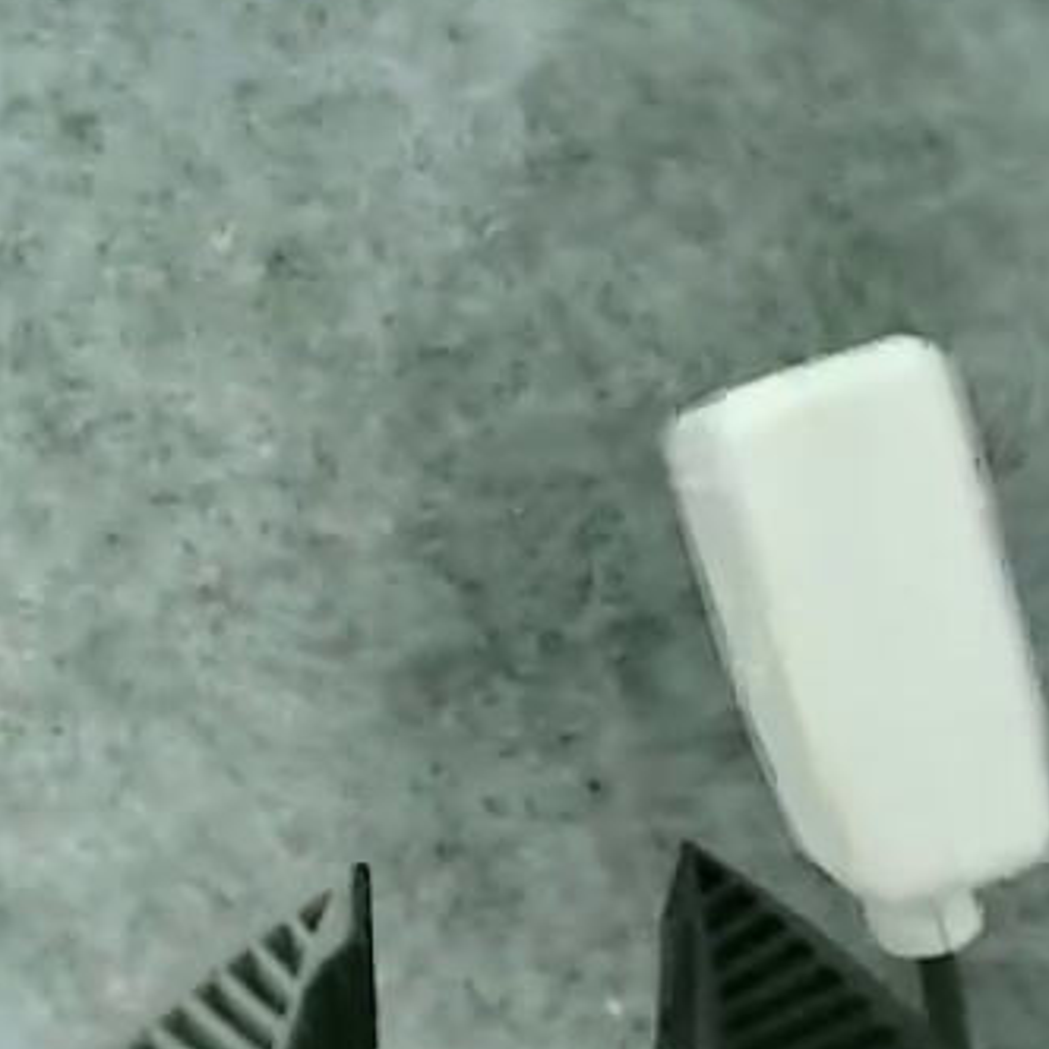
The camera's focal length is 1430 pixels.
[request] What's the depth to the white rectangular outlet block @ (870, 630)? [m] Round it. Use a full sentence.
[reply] In camera coordinates, the white rectangular outlet block @ (870, 630) has a depth of 0.12m.
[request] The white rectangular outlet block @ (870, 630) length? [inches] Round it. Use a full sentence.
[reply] At full length, the white rectangular outlet block @ (870, 630) measures close to 2in.
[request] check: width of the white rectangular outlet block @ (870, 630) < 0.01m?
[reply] No.
